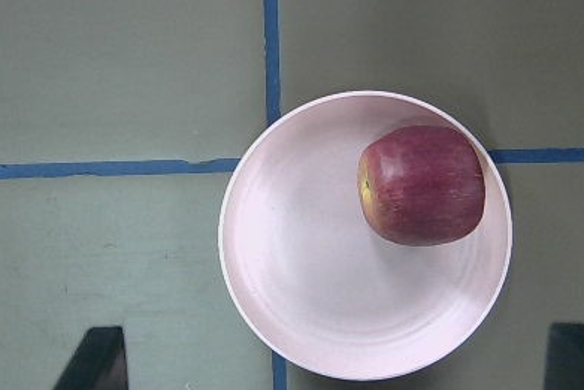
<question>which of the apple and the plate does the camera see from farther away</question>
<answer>the plate</answer>
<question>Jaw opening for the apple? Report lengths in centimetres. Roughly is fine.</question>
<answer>8 centimetres</answer>
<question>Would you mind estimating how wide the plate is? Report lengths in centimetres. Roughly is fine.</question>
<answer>20 centimetres</answer>
